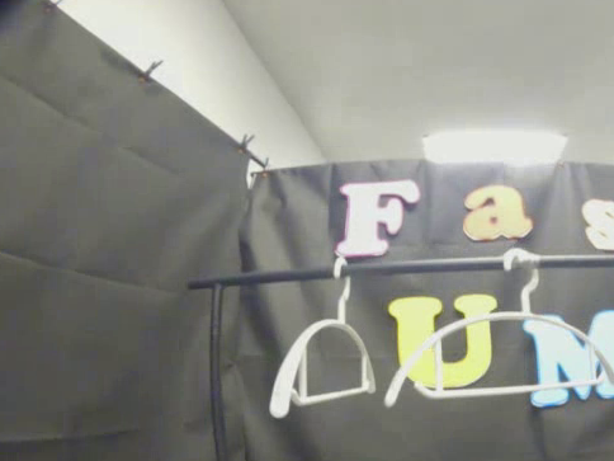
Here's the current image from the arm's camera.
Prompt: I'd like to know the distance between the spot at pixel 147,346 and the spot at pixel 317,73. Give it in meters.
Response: 2.169

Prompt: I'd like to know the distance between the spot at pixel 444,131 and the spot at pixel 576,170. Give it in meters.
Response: 1.912

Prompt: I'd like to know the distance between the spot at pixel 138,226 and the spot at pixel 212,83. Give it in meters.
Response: 0.997

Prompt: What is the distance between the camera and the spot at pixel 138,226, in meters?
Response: 1.072

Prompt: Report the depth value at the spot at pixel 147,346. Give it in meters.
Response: 0.984

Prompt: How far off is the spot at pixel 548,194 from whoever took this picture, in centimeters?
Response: 117.0

